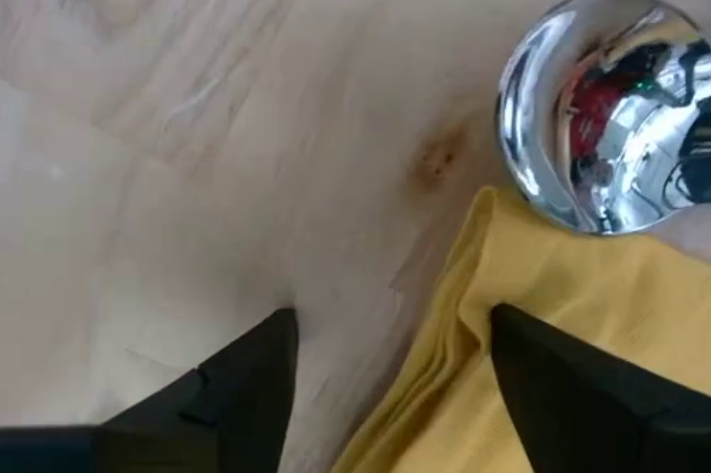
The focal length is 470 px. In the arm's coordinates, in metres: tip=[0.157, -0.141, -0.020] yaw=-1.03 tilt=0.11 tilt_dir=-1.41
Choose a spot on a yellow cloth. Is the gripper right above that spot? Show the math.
Yellow cloth: at (612, 297)
Going straight down, the gripper lands at: (389, 321)
Offset right in the image: about 0.046 m
Offset up in the image: about 0.009 m
Image right, in the arm's axes = (cos(yaw), sin(yaw)) = (cos(-1.03), sin(-1.03)) = (0.515, -0.857)
Image up, in the arm's axes = (-sin(yaw), cos(yaw)) = (0.857, 0.515)
Move = offset right * image right + offset up * image up = 0.046 * (0.515, -0.857) + 0.009 * (0.857, 0.515) = (0.031, -0.035) m
New position = tip + move = (0.157, -0.141) + (0.031, -0.035) = (0.188, -0.176) m
Distance to move = sqrt(0.031^2 + (-0.035)^2) = 0.047 m
Lined up (within 0.02 m)? 0.047 >= 0.02, so no
